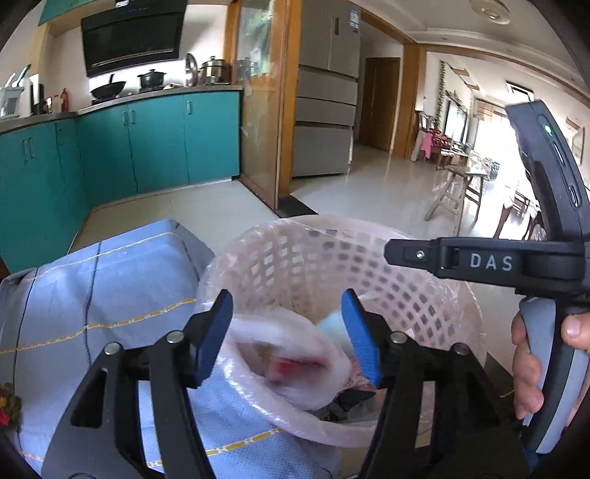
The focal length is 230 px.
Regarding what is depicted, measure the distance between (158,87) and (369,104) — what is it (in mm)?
4238

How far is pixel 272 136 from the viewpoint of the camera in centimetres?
124.3

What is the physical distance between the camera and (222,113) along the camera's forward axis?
1495mm

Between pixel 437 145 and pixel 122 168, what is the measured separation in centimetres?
468.8

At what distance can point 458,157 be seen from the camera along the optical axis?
3.48 meters

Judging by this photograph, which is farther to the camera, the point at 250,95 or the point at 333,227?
the point at 250,95

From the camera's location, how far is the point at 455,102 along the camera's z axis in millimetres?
3387

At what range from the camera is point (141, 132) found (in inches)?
49.07

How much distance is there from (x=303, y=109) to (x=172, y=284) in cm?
177.6

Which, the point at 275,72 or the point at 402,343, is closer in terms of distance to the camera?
the point at 402,343

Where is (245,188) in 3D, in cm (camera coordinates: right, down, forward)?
(-31.8, -38.5, 172.9)

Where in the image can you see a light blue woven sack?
(92, 294)

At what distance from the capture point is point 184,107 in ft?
4.34

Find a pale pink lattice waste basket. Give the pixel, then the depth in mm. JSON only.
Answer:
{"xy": [368, 265], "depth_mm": 312}

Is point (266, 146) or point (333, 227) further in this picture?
point (266, 146)

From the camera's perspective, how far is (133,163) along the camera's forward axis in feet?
4.34

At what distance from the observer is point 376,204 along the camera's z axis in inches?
65.00

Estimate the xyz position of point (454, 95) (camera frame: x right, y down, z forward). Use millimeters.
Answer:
(3896, -3283, 3356)

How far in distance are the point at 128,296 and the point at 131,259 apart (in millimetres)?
78
